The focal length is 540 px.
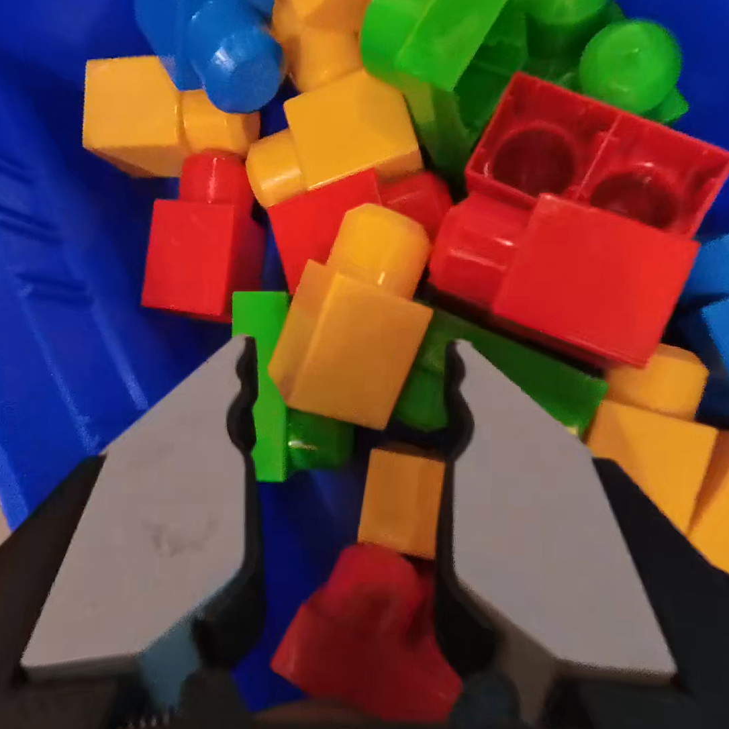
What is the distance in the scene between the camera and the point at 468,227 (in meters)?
0.139

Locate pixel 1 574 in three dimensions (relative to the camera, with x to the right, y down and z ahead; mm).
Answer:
(-49, 28, 70)

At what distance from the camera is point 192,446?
0.093m

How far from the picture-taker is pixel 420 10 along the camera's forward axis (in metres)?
0.145

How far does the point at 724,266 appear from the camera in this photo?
0.512ft

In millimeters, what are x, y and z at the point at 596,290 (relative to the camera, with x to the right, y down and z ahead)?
(54, -17, 130)

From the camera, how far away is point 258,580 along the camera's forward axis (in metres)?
0.073

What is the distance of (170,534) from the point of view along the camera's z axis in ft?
0.250

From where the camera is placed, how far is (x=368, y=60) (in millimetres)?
157

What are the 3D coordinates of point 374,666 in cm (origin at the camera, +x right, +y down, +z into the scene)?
(0.2, 7.9, 13.7)

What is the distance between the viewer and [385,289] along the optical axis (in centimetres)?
14.7

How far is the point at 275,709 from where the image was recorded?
13.8 centimetres
